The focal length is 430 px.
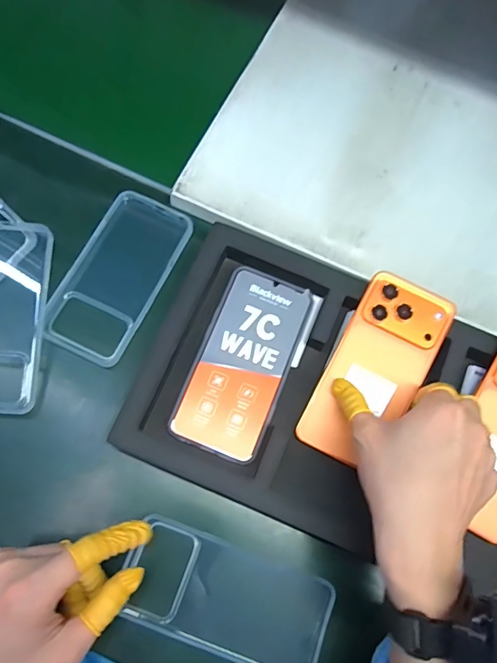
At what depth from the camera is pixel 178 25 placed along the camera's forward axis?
145.1cm

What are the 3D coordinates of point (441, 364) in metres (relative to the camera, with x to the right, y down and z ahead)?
(0.167, 0.032, 0.383)

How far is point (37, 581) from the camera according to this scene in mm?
231

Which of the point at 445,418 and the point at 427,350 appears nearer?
the point at 445,418

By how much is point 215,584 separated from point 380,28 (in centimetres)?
61.5

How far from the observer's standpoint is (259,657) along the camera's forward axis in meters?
0.310

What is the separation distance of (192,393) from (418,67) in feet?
1.480

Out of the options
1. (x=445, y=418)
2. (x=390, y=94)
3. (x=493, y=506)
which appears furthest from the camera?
(x=390, y=94)

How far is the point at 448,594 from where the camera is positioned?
0.806 ft

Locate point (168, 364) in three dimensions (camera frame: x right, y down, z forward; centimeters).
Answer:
(-6.8, 3.0, 35.8)

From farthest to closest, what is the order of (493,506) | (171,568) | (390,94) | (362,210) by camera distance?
(390,94) → (362,210) → (493,506) → (171,568)

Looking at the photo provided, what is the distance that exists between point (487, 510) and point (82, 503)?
1.134 ft

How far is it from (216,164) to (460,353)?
289 mm

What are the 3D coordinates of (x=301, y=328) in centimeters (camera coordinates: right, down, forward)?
(4.6, 0.1, 38.9)

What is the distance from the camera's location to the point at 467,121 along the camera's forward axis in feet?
1.656

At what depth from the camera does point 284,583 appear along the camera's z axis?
1.088ft

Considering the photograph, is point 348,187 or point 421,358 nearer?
point 421,358

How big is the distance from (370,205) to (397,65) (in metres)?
0.195

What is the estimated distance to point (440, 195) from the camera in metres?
0.461

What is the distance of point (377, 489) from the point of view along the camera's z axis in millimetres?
275

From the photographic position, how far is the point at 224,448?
0.349 m

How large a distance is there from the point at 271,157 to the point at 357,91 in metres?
0.130
